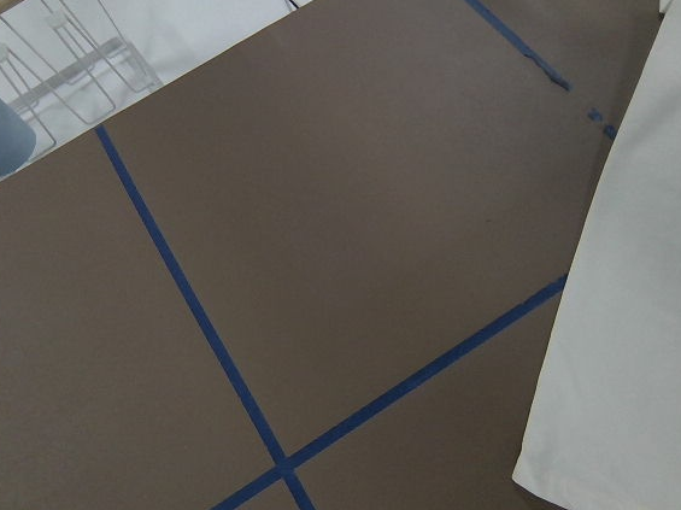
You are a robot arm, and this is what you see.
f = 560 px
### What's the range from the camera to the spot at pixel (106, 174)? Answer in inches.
22.1 inches

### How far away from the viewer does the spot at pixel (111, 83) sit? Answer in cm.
73.8 centimetres

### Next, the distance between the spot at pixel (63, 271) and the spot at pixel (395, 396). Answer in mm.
330 millimetres

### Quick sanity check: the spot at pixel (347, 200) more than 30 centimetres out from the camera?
yes

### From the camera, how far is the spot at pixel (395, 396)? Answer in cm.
44.7 centimetres

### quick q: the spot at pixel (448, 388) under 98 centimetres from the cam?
yes

